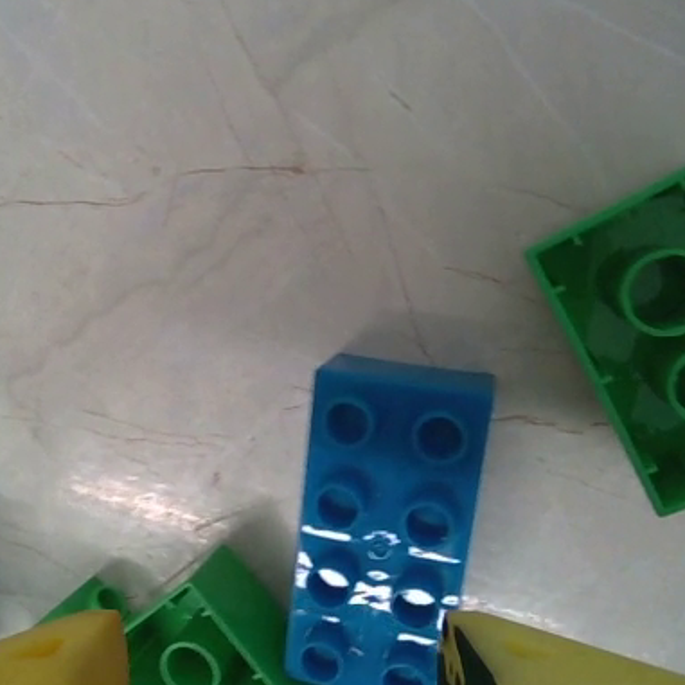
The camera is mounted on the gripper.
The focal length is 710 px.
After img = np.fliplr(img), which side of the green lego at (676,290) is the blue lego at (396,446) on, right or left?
right

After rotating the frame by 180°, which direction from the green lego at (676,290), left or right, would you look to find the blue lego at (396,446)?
right

